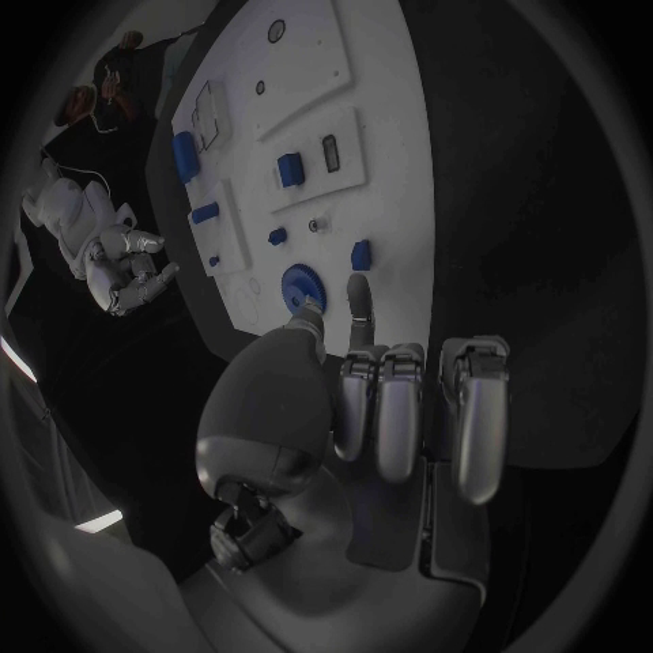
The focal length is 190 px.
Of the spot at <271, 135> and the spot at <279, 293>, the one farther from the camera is the spot at <279, 293>.
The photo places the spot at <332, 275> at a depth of 190 mm.
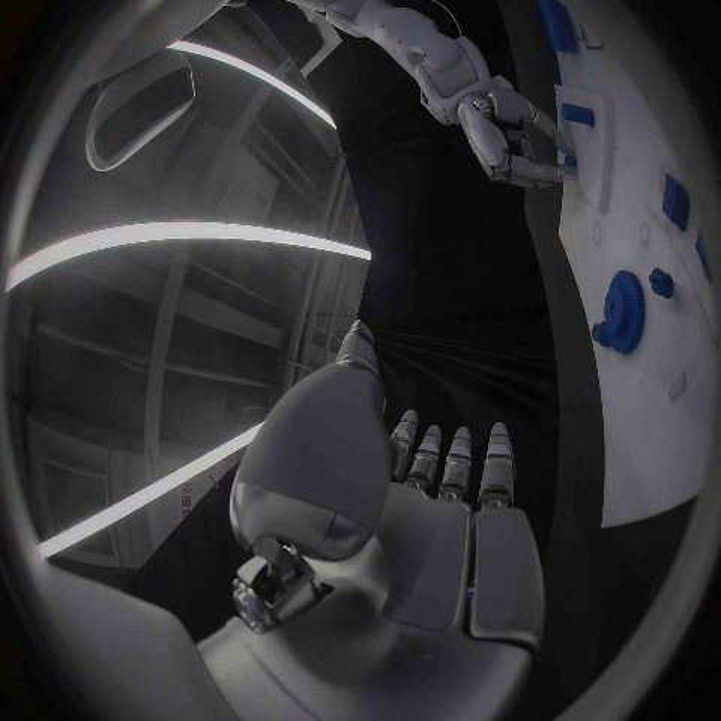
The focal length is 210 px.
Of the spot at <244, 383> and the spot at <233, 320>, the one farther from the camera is the spot at <244, 383>.
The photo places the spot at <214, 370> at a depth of 1880 mm.
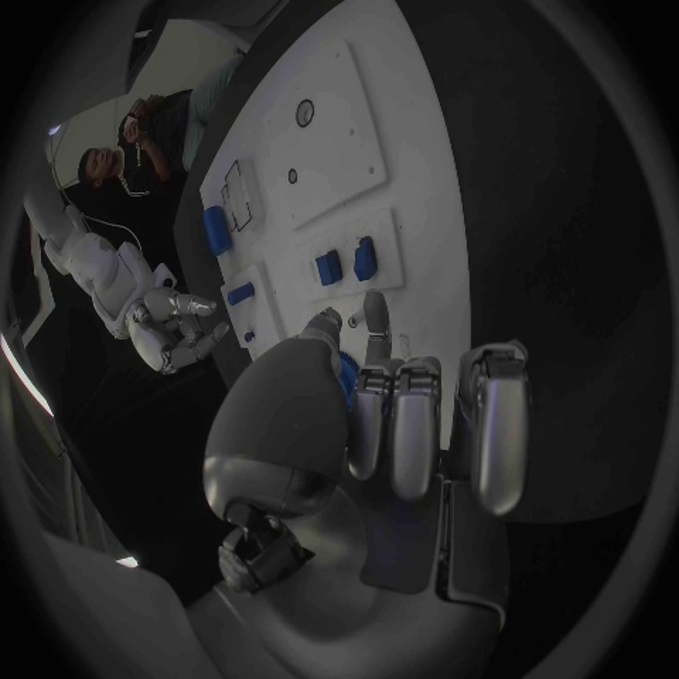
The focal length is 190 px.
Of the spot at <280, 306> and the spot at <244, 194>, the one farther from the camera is the spot at <280, 306>.
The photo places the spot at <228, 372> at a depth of 525 mm.
